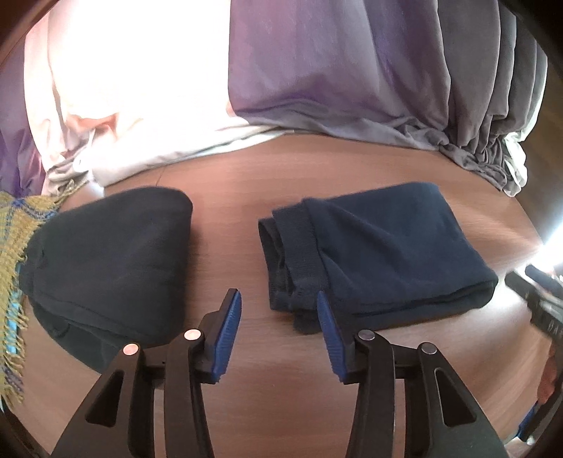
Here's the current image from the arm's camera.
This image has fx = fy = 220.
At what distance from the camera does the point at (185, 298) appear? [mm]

Roughly 203 mm from the viewpoint.

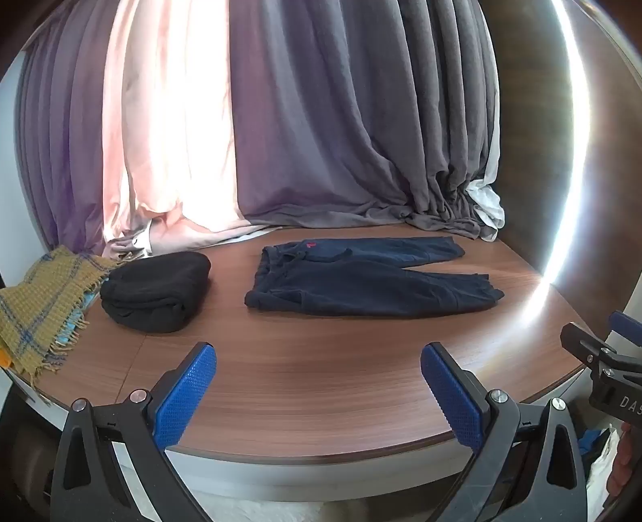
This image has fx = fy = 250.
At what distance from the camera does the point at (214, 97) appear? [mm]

Roughly 494 mm from the viewpoint.

